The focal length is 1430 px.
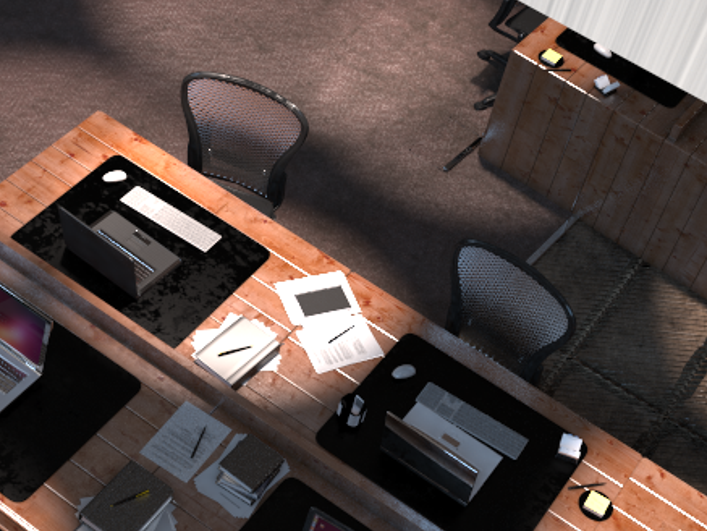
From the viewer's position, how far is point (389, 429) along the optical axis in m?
5.19

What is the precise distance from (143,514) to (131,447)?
12.2 inches

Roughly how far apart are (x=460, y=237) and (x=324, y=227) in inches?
27.1

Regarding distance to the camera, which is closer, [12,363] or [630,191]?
[12,363]

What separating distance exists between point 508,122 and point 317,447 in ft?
8.83

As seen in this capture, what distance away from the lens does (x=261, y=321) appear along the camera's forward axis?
5.68 meters

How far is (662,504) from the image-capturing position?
17.9 feet

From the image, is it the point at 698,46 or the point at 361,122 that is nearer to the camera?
the point at 698,46

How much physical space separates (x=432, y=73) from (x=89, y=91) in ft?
6.26

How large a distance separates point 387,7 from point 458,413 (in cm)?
346

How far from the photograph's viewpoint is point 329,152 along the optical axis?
24.3ft

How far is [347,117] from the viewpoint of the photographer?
300 inches

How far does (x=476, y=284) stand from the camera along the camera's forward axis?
19.2ft

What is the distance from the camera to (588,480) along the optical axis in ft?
17.9

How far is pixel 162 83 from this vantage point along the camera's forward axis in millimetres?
7544

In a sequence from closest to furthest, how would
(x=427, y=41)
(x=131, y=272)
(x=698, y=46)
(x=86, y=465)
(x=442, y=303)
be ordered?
(x=698, y=46) < (x=86, y=465) < (x=131, y=272) < (x=442, y=303) < (x=427, y=41)

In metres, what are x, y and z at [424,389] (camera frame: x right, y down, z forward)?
(0.27, 0.48, 5.57)

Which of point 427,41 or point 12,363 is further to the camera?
point 427,41

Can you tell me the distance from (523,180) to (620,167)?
612 millimetres

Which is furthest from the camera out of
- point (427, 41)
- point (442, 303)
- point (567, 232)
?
point (427, 41)

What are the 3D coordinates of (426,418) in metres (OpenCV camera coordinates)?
(0.27, 0.58, 5.45)

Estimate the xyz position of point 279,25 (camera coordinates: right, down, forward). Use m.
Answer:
(-0.42, -1.35, 8.02)

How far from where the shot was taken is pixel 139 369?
542 centimetres
